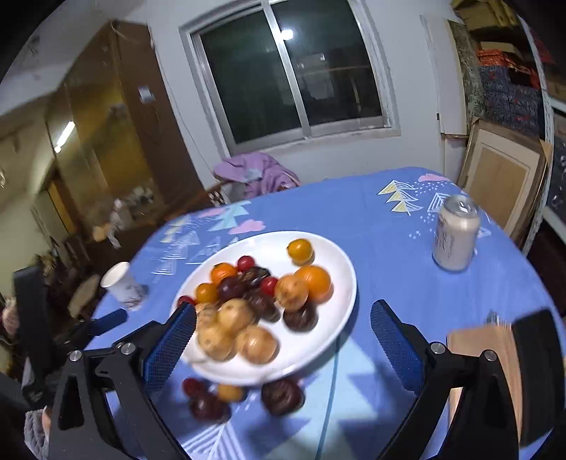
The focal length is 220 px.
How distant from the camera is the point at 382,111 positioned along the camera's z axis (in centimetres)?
110.6

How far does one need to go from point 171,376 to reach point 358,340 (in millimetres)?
243

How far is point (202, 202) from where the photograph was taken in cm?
119.2

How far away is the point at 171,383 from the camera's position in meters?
0.213

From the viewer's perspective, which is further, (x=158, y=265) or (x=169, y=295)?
(x=158, y=265)

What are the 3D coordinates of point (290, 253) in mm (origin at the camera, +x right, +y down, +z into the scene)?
(9, 17, 319)

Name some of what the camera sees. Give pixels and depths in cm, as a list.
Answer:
- small yellow-orange fruit [300, 250]: 31.4 cm

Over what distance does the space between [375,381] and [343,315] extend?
0.080m

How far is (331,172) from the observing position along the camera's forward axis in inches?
51.96

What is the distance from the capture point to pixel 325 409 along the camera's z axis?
16.0 centimetres

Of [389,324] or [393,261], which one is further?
[393,261]

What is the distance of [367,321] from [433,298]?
0.302 ft

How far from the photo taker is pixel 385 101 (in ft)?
3.454

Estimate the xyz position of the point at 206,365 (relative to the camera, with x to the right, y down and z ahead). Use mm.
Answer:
(-88, 141, 208)

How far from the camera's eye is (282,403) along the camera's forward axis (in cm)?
16.1

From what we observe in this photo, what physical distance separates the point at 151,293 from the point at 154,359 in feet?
1.325

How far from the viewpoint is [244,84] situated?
3.825 ft

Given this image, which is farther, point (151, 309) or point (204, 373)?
point (151, 309)
